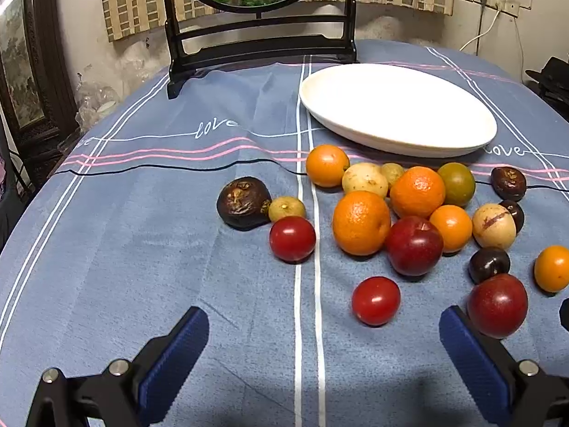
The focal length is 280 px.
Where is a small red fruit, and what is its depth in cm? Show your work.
Position in the image: (291, 235)
Edges: (269, 239), (316, 239)
Size in the image = 316 − 269 = 47 px
Actual size ≈ 3.1 cm
Distance from the camera = focal length × actual size ÷ size in the image = 280 × 3.1 ÷ 47 = 18.5 cm
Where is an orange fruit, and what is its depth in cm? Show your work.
Position in the image: (360, 222)
Edges: (361, 190), (361, 255)
Size in the image = 255 − 190 = 65 px
Actual size ≈ 4.4 cm
Distance from the camera = focal length × actual size ÷ size in the image = 280 × 4.4 ÷ 65 = 19.0 cm
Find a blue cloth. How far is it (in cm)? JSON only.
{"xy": [104, 261], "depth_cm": 19.1}
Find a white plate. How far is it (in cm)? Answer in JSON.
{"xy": [386, 107], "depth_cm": 35.3}
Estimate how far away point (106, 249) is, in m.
0.199
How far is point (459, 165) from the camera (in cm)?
22.4
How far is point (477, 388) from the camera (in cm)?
7.2
